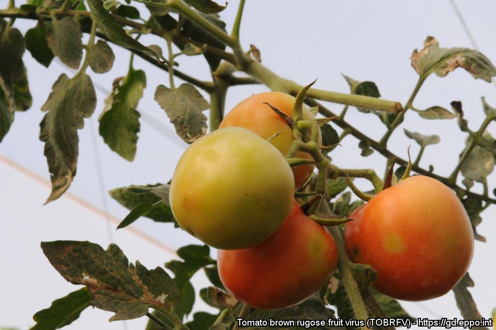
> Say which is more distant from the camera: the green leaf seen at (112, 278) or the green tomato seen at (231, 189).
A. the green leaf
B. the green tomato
A.
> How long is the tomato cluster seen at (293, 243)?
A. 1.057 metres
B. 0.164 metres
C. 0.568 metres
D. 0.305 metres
B.
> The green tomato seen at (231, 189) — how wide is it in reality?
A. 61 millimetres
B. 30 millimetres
A.
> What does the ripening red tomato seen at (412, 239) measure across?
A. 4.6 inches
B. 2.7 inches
B.
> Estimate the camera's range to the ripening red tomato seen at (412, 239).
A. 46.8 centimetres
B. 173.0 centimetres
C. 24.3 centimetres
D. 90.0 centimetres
A.
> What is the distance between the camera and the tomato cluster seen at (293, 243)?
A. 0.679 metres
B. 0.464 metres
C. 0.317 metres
B.
